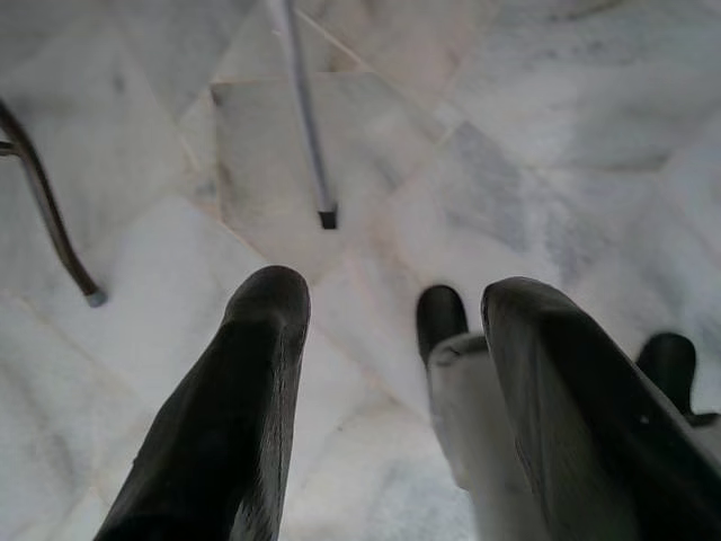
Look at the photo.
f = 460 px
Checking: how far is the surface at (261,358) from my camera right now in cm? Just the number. 7.1
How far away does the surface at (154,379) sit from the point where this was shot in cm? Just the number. 67.6
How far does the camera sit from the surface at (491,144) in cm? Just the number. 64.0
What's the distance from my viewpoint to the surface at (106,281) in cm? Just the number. 68.8
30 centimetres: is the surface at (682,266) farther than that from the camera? yep
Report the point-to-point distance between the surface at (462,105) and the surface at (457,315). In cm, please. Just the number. 29.6
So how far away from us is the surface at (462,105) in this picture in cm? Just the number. 64.5
